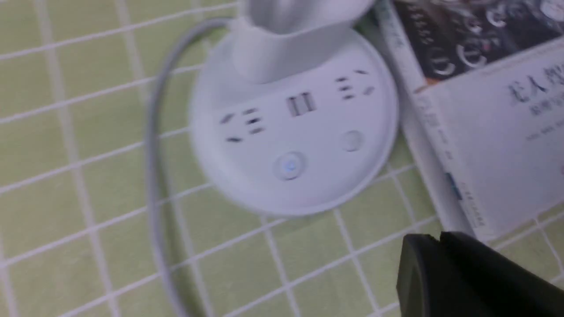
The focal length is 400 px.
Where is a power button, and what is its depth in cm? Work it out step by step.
Location: (288, 165)
Endpoints: (275, 166), (304, 166)
Apparent size = 304 - 275 = 29 px
Actual size: about 1.8 cm
Distance = focal length * actual size / apparent size = 400 * 1.8 / 29 = 24.8 cm
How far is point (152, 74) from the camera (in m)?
0.269
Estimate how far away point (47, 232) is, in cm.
23.7
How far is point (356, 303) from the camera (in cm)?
25.9
